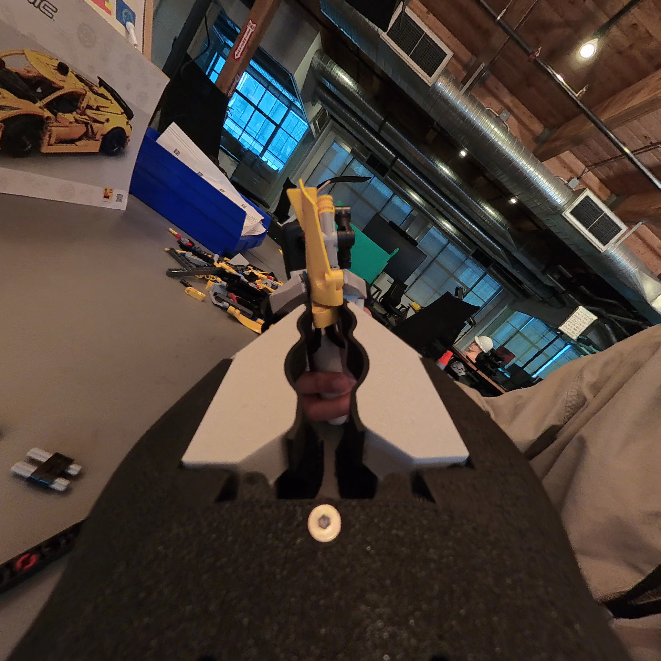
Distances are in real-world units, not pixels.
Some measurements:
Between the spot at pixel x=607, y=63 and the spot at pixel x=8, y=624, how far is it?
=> approximately 4.23 m
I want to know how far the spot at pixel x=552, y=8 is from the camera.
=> approximately 2.36 m
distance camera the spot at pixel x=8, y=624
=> approximately 0.10 m
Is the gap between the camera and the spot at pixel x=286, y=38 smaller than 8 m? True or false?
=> true
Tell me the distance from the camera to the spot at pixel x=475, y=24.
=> approximately 2.92 m
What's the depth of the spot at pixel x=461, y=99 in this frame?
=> approximately 2.94 m
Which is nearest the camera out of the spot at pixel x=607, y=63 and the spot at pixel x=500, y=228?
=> the spot at pixel x=607, y=63
